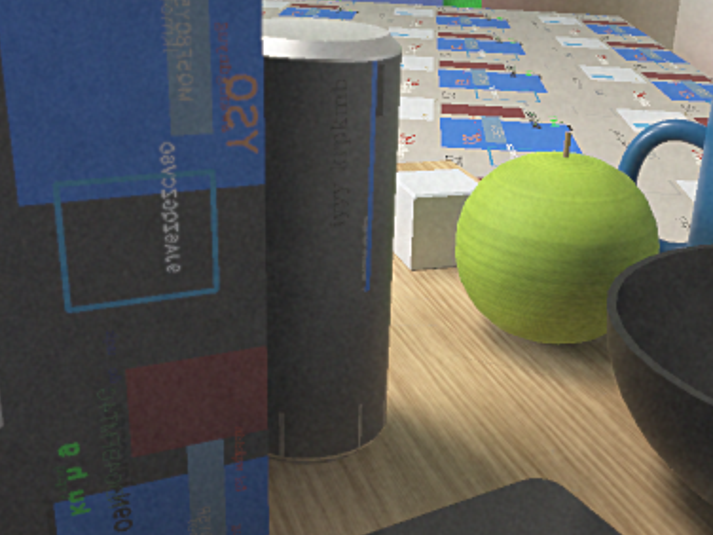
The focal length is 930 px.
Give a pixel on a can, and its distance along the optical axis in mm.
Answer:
[329,232], 267 mm

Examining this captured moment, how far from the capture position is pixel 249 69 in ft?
0.706

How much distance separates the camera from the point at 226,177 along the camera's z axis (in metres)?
0.223

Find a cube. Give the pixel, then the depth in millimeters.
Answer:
(429, 217), 444 millimeters

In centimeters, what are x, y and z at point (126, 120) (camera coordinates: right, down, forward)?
(-5.0, -3.2, 20.9)

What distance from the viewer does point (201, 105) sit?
0.214 metres

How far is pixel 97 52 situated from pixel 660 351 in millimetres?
216

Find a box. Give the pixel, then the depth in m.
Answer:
[52, 241], 0.213 m

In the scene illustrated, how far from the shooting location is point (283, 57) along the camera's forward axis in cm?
24.8

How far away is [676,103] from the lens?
0.856 meters

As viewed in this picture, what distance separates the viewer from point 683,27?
1453 mm

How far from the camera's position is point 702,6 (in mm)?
1357

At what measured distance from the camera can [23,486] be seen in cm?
23.2

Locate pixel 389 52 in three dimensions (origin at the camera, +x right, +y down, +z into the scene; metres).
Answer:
(0.010, -0.060, 0.260)
